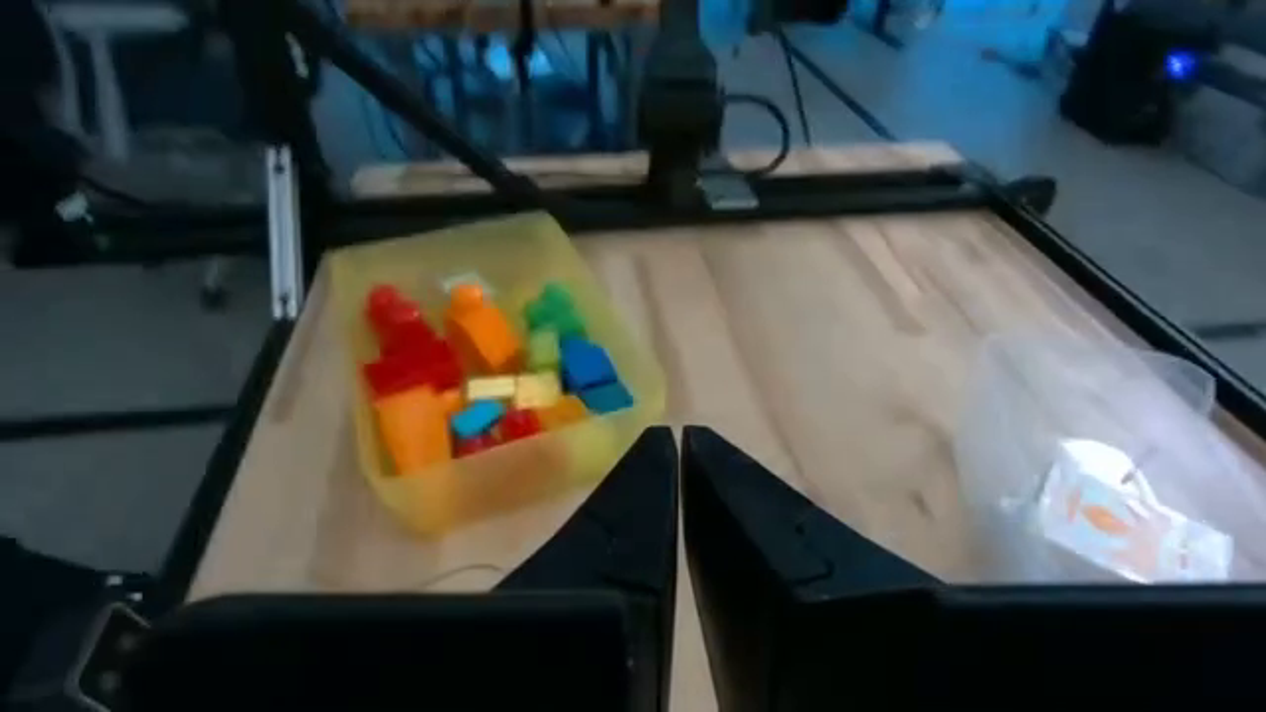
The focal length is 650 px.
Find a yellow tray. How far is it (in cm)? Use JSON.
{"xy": [517, 250], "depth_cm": 57.6}
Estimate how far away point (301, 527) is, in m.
0.40
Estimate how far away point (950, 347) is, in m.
0.54
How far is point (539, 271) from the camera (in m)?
0.57
